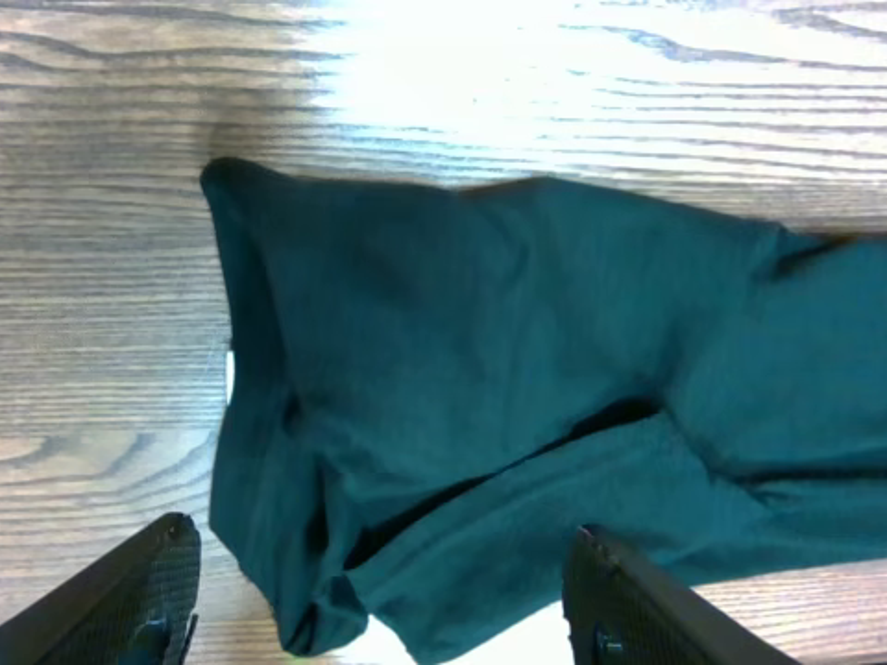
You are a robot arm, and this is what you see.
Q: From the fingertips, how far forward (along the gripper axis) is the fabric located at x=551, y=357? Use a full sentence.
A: The along-axis distance from the fingertips to the fabric located at x=551, y=357 works out to 154 millimetres.
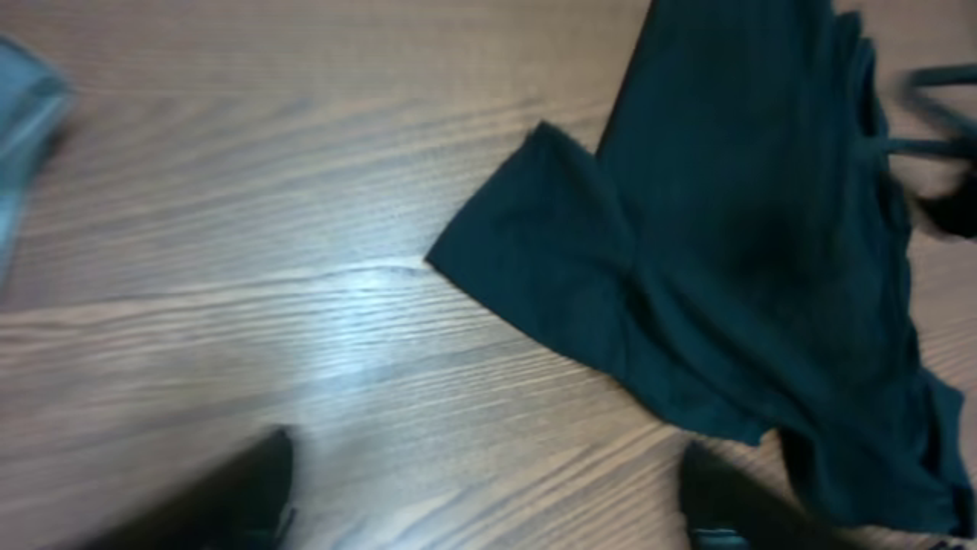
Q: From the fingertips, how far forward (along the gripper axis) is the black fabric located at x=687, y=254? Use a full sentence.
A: The along-axis distance from the fingertips to the black fabric located at x=687, y=254 works out to 341 millimetres.
